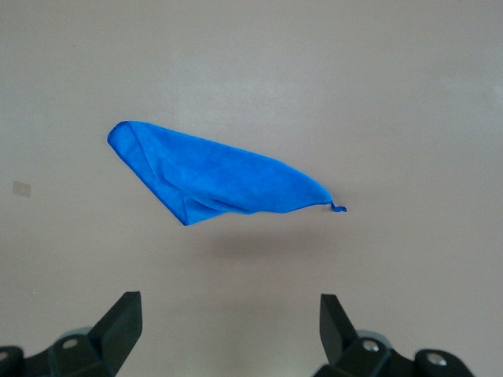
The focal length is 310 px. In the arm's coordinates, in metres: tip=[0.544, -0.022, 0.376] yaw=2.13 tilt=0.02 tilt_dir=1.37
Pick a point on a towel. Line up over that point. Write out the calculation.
Towel: pixel (203, 178)
Going straight down, the gripper lands at: (241, 196)
Offset right in the image ≈ -0.067 m
Offset up in the image ≈ 0.031 m
Image right, in the arm's axes = (cos(yaw), sin(yaw)) = (cos(2.13), sin(2.13)) = (-0.531, 0.848)
Image up, in the arm's axes = (-sin(yaw), cos(yaw)) = (-0.848, -0.531)
Move = offset right · image right + offset up · image up = -0.067 · (-0.531, 0.848) + 0.031 · (-0.848, -0.531) = (0.009, -0.073) m
Target = tip + move = (0.544, -0.022) + (0.009, -0.073) = (0.553, -0.095) m
Length of the move = √(0.009² + (-0.073)²) = 0.074 m
Lined up already (within 0.02 m)? 0.074 ≥ 0.02, so no
